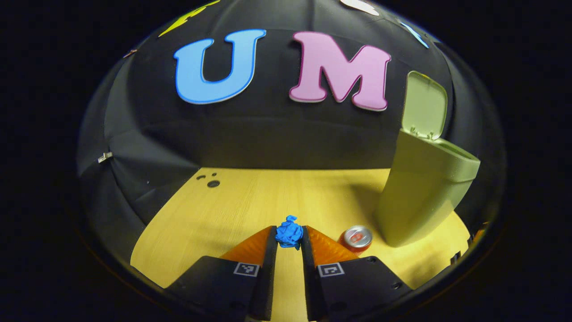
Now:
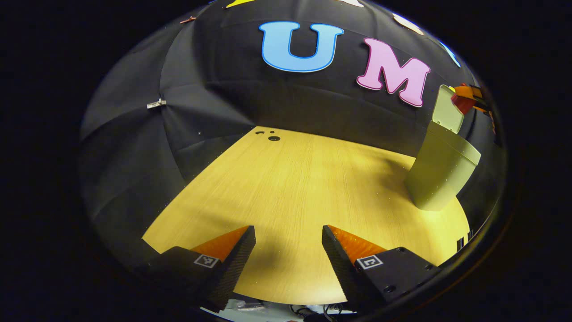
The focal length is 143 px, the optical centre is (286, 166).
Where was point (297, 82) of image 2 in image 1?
[220, 114]
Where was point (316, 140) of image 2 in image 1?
[259, 177]
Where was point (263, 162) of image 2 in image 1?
[193, 219]
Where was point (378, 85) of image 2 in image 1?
[320, 94]
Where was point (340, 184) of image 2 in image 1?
hidden
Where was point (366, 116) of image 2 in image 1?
[313, 137]
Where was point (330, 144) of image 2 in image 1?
[277, 179]
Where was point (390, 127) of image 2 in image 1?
[350, 143]
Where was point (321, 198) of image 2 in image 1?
hidden
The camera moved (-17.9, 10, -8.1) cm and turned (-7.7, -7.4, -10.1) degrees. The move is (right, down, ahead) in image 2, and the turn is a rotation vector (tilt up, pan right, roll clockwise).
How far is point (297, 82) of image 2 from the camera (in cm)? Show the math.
Match in image 1: (220, 114)
Lens distortion: too large to triangulate
Estimated depth ≈ 50.8 cm
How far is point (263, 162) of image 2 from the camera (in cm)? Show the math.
Match in image 1: (193, 219)
Lens distortion: too large to triangulate
Estimated depth ≈ 46.6 cm
